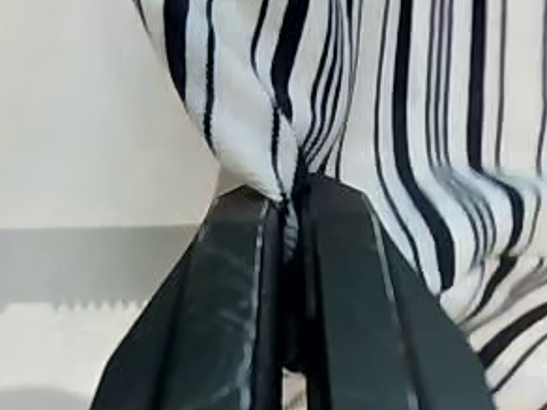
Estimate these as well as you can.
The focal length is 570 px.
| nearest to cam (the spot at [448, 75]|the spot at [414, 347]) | The spot at [414, 347]. |
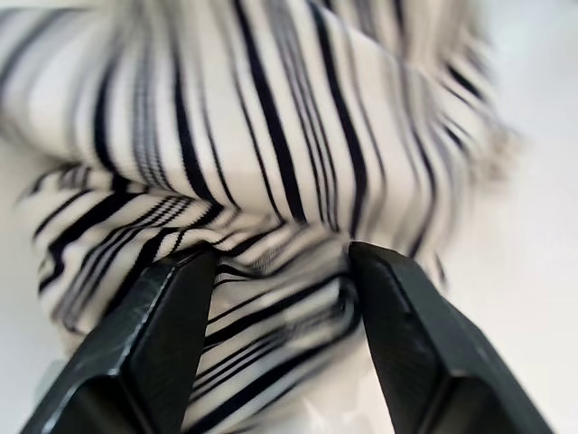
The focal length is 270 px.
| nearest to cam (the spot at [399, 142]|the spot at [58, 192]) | The spot at [58, 192]. |
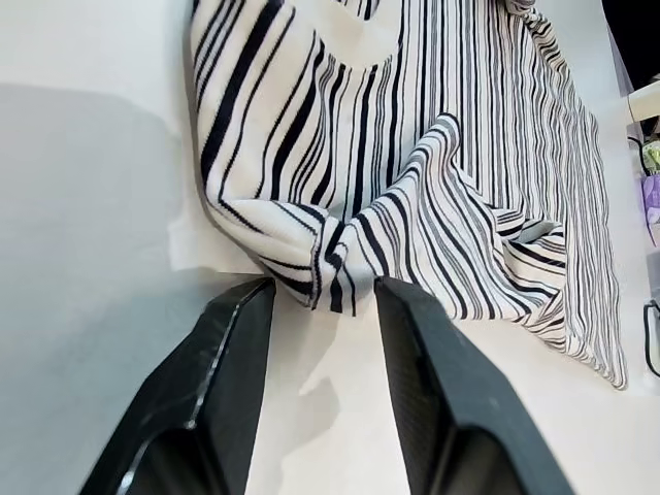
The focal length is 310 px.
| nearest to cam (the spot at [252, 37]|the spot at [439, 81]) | The spot at [252, 37]. |
